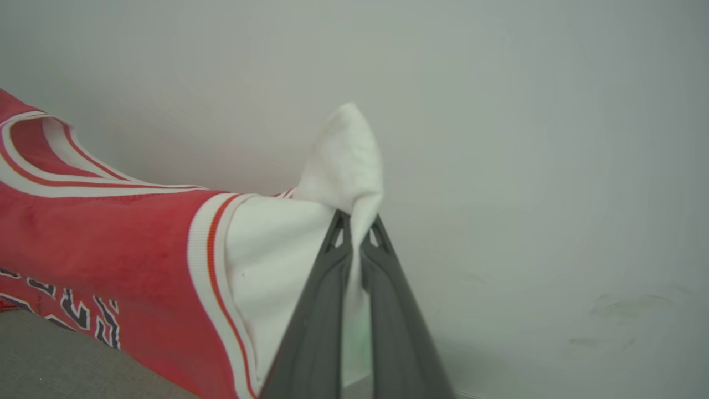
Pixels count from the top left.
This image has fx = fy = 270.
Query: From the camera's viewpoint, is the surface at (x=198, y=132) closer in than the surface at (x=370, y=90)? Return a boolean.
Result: False
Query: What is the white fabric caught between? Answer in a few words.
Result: The tips of your gripper's jaws
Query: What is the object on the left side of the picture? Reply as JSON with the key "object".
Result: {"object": "red and white jersey"}
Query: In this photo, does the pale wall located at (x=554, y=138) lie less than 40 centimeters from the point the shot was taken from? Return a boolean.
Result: True
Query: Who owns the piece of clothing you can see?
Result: I can't tell who owns it from this photo.
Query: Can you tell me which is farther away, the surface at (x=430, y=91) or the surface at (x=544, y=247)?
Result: The surface at (x=544, y=247)
